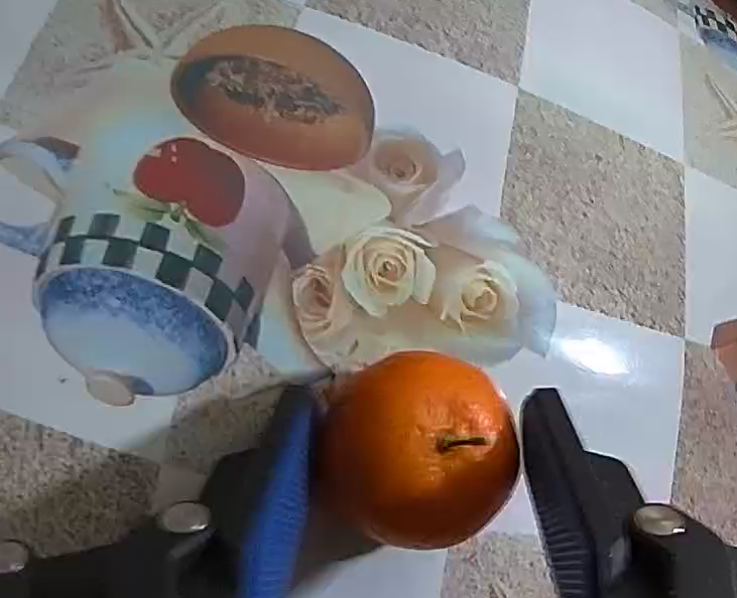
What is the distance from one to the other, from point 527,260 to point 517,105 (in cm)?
4.7

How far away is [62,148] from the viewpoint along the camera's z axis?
0.430ft

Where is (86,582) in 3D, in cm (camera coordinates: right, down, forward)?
(-4.0, 4.0, 7.4)

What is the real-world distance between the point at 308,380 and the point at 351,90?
0.248ft

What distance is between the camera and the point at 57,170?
0.425 feet

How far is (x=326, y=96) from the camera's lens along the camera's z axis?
0.154 meters

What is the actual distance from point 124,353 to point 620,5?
7.89 inches

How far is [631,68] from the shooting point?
0.618ft

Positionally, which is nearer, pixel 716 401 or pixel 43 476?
pixel 43 476

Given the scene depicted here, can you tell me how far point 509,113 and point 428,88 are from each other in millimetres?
25

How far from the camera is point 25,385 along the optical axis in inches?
4.65

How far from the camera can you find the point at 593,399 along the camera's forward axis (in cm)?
15.5

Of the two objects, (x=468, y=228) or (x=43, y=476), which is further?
(x=468, y=228)

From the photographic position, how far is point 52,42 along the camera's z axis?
135 mm

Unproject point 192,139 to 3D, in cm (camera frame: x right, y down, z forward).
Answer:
(-4.3, -3.8, 14.1)

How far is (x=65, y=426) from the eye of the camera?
119mm

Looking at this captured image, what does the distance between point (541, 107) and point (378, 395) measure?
0.109 meters

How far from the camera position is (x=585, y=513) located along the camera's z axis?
0.082m

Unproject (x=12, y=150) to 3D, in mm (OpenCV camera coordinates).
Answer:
(-85, -33, 127)

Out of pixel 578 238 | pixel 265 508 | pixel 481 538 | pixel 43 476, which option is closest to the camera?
pixel 265 508

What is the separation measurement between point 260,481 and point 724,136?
0.656 feet

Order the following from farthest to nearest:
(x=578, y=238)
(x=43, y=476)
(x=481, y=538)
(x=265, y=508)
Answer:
(x=578, y=238) > (x=481, y=538) > (x=43, y=476) > (x=265, y=508)
